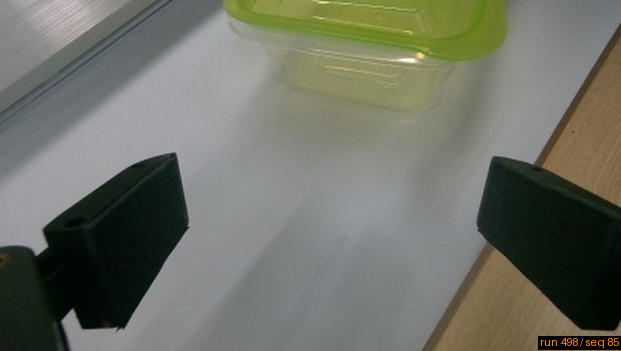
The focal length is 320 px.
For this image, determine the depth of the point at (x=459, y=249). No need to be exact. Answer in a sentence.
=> I'd say 124 mm.
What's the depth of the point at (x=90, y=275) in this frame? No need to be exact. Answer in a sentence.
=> Its depth is about 64 mm.
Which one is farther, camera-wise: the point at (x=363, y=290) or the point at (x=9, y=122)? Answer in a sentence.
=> That would be the point at (x=9, y=122).
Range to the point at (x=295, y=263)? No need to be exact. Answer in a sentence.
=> I'd estimate 129 mm.
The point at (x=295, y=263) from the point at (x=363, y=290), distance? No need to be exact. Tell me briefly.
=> Just about 29 mm.
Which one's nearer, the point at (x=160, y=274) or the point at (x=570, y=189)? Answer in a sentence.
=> It looks like the point at (x=570, y=189) is nearer.
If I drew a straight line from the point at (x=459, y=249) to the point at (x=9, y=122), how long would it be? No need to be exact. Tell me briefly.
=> About 254 mm, straight-line.
